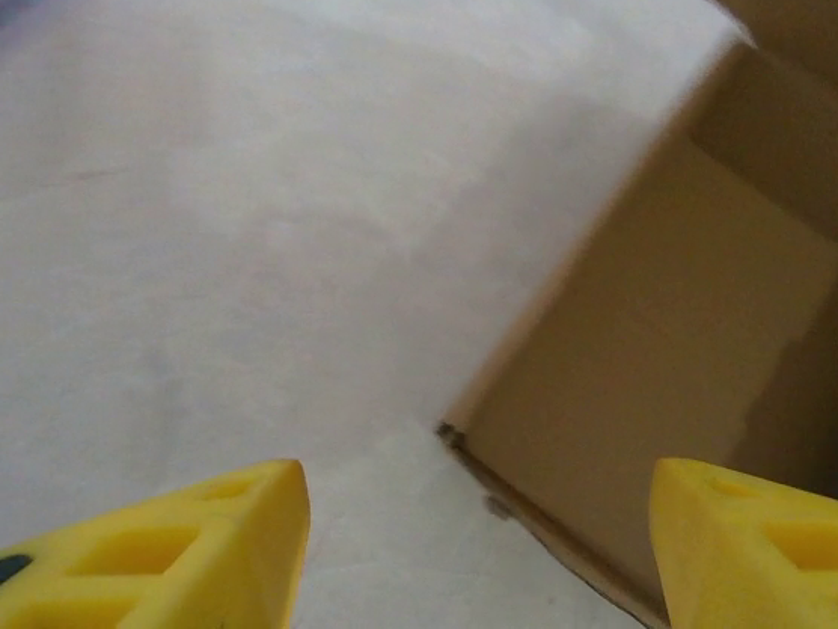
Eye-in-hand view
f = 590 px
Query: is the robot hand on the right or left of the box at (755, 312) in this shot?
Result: left
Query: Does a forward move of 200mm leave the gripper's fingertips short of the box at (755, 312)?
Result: nope
